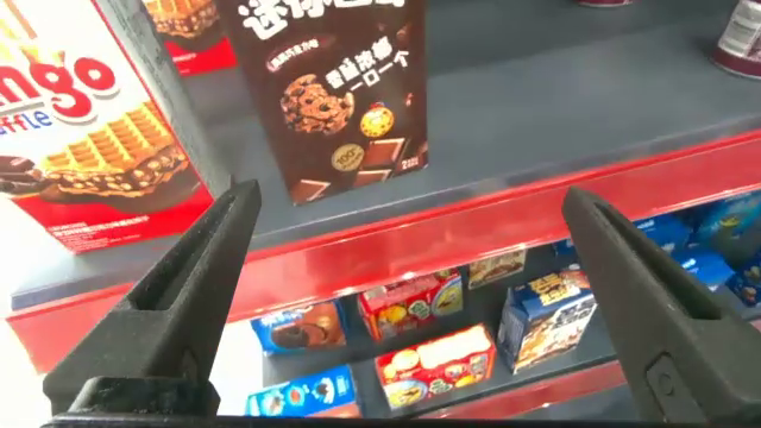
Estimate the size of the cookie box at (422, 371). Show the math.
True size ~ 13.8 cm
Opposite edges: (382, 385), (495, 347)
Apparent size = sqrt((495 - 382)**2 + (385 - 347)**2) = 119 px
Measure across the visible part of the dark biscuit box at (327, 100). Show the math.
True size ~ 8.1 cm
Opposite edges: (256, 102), (425, 99)
Apparent size = sqrt((425 - 256)**2 + (102 - 99)**2) = 169 px
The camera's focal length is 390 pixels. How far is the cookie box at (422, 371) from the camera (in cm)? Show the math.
Depth = focal length * true size / apparent size = 390 * 13.8 / 119 = 45.2 cm
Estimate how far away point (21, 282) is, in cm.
21.3
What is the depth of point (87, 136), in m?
0.17
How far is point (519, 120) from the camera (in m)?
0.26
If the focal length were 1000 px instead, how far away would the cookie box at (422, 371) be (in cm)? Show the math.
Depth = focal length * true size / apparent size = 1000 * 13.8 / 119 = 116.0 cm
